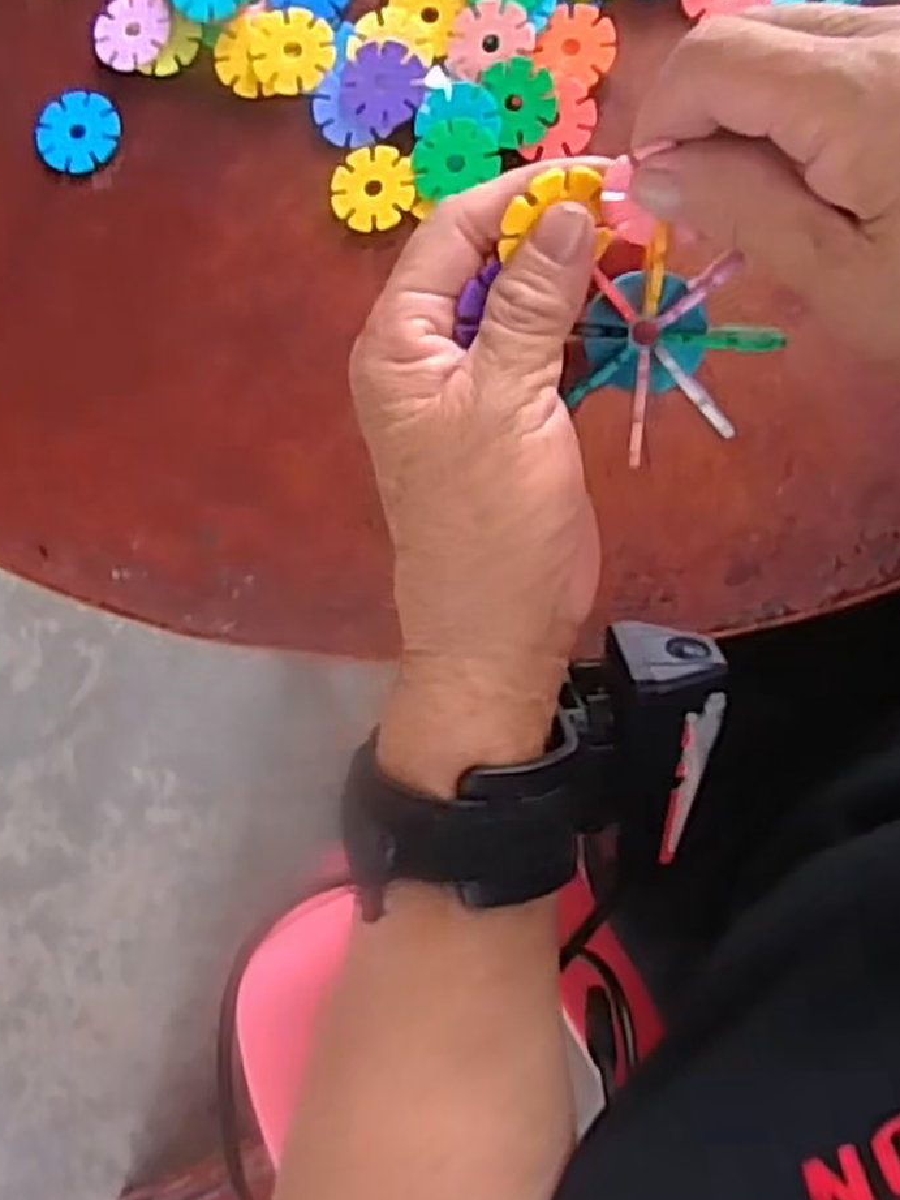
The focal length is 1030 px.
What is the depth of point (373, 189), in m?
0.38
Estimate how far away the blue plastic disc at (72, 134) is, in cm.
40.2
